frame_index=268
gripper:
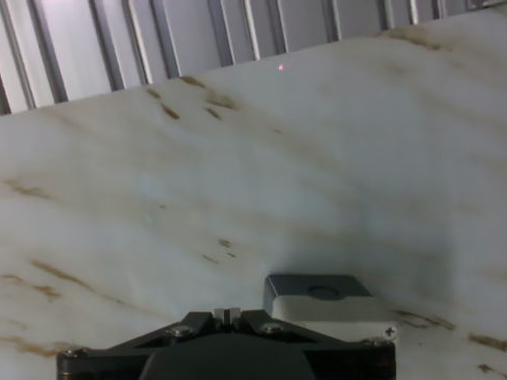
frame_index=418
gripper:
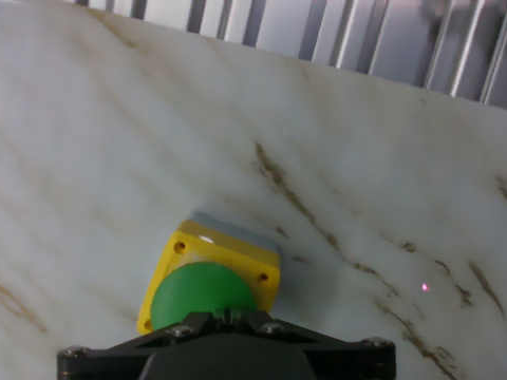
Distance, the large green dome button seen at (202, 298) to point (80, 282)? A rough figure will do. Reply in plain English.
Best guess: 14 cm.
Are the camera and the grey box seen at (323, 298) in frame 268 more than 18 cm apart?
Yes.
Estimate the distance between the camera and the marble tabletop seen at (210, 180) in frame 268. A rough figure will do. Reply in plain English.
Estimated at 35 cm.
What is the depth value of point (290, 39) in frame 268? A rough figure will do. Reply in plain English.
Somewhere near 35 cm.
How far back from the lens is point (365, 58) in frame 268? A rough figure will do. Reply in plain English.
It's 35 cm away.
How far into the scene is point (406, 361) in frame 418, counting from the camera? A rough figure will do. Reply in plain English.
36 cm.
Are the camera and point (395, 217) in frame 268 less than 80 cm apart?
Yes.
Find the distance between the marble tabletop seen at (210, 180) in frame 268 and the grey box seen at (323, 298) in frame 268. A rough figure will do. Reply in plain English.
The distance is about 12 cm.
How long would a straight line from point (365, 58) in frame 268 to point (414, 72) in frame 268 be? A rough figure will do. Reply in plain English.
Around 4 cm, point to point.
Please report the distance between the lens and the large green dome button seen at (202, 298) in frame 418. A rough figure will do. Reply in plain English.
Looks like 26 cm.
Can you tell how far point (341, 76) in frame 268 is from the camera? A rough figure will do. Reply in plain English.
About 35 cm.
